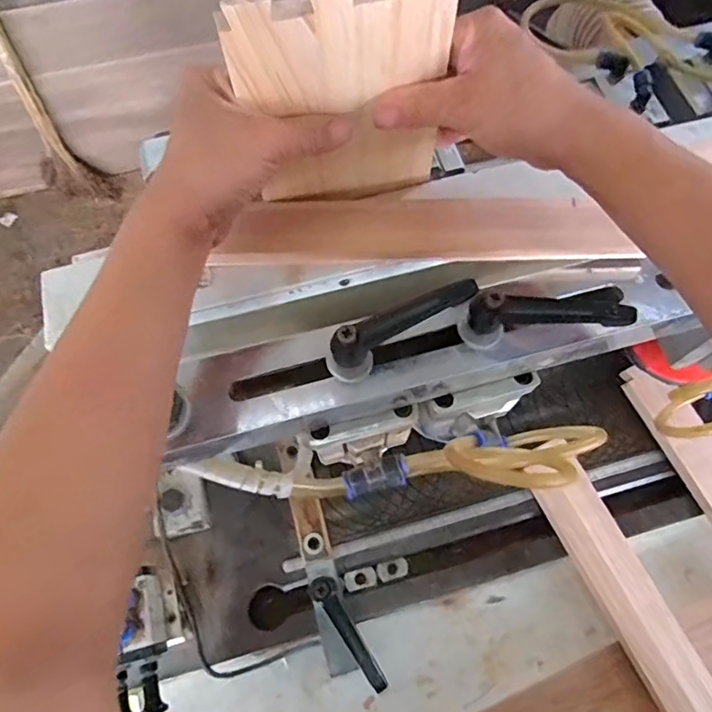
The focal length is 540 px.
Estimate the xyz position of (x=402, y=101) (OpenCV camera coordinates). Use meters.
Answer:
(0.027, -0.144, 0.310)

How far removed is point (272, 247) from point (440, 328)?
127mm

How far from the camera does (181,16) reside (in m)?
1.434

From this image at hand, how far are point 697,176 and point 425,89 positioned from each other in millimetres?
149

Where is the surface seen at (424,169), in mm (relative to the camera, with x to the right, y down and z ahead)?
(48, -132, 385)

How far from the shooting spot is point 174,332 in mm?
272

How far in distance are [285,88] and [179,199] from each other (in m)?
0.087

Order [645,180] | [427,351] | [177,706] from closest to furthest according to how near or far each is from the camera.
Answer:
[645,180], [427,351], [177,706]

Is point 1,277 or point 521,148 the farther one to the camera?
point 1,277

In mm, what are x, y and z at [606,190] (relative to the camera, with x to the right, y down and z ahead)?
(132, -87, 286)

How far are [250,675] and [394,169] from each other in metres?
0.430

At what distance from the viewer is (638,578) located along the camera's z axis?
457 millimetres

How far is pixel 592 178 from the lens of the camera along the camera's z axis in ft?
0.947

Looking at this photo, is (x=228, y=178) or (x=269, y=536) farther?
(x=269, y=536)

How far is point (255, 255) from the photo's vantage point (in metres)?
0.371

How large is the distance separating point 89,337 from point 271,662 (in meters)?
0.363

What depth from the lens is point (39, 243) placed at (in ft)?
5.055

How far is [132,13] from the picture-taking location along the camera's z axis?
139.1 centimetres

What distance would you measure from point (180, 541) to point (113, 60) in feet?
4.727

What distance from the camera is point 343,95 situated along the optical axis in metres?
0.305

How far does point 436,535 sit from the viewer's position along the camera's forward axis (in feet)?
1.585

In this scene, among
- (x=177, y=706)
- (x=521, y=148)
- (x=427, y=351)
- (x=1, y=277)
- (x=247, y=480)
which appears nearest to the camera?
(x=521, y=148)
